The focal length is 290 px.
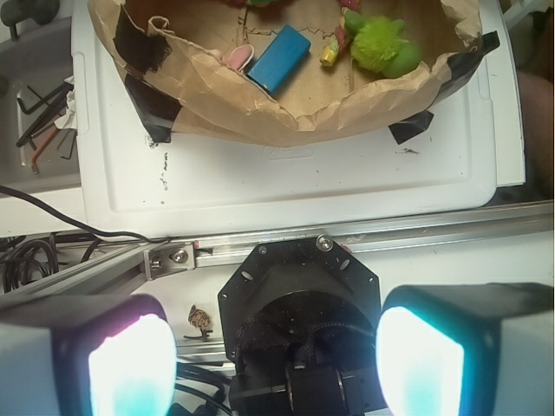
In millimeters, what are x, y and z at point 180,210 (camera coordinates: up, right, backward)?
(1, -81, -280)

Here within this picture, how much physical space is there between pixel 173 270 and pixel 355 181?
190mm

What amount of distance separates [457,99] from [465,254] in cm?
15.1

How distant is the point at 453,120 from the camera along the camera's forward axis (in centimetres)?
26.5

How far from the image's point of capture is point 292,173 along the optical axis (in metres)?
0.274

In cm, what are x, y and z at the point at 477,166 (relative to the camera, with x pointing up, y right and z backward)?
(4.3, 20.6, -26.4)

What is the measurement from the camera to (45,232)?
0.294 m

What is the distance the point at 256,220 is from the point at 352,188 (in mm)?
96

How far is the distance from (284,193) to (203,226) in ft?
0.279

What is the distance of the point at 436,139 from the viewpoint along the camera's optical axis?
10.47 inches

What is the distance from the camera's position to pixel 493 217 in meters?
0.264

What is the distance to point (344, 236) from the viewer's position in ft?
0.895

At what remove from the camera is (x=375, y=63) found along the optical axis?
9.83 inches

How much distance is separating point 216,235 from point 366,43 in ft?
0.728

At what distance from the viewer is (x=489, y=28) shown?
0.262 m

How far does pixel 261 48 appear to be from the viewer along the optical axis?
27.8cm

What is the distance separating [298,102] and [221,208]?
0.127m

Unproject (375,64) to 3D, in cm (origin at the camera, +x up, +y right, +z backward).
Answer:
(13.2, 10.1, -25.0)
